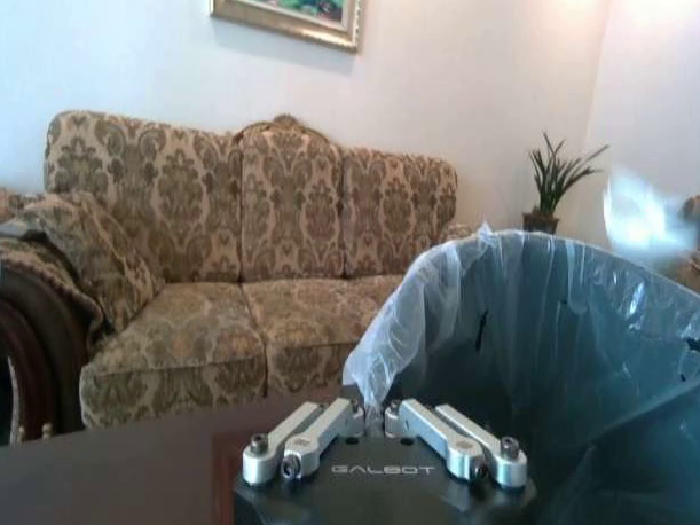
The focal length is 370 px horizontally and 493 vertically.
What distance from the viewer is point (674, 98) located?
2.687 m

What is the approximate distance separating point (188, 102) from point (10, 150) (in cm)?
75.6

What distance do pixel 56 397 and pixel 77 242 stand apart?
0.354m

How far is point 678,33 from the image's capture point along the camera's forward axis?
2657 millimetres

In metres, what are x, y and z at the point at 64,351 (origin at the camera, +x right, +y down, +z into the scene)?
(-0.828, 0.193, 1.074)

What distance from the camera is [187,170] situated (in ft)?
5.485

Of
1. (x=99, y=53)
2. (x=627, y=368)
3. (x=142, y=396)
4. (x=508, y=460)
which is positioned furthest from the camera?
(x=99, y=53)

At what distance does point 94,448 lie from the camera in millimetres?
720

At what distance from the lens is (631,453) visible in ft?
0.868

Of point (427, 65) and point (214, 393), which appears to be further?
point (427, 65)

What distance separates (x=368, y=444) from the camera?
0.176m

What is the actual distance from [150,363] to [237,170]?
0.871m

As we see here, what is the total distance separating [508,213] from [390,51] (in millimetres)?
1391

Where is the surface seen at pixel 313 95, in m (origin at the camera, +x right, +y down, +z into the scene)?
(-0.214, -0.723, 2.167)

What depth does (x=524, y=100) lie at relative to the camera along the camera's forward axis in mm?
2850

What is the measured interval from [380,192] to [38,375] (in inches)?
61.53

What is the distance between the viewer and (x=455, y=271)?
0.871ft

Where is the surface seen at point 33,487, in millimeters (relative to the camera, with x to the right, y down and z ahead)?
(-538, 288, 629)

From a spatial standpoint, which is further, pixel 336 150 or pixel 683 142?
pixel 683 142

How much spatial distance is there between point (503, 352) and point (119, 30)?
205.5 centimetres

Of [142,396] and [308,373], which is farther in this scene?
[308,373]

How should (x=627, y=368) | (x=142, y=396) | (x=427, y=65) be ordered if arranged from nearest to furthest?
(x=627, y=368)
(x=142, y=396)
(x=427, y=65)

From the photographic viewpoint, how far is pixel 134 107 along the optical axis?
1.806 meters
